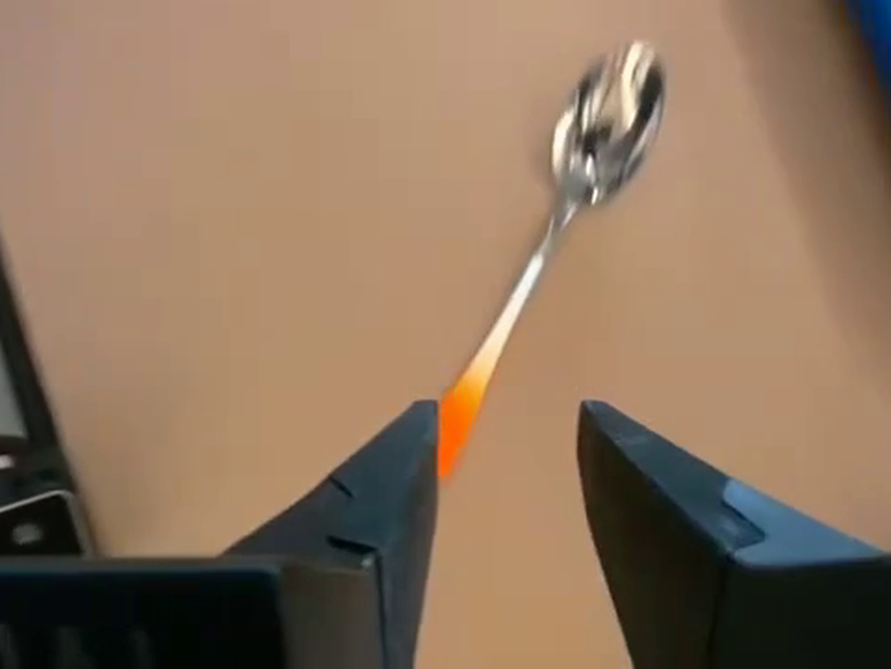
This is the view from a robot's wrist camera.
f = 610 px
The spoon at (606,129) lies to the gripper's right.
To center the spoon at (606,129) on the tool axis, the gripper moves 4.3 centimetres to the right and 4.8 centimetres up.
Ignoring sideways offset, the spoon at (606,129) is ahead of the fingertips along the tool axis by 14.3 centimetres.
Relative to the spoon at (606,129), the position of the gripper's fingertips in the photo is lower.
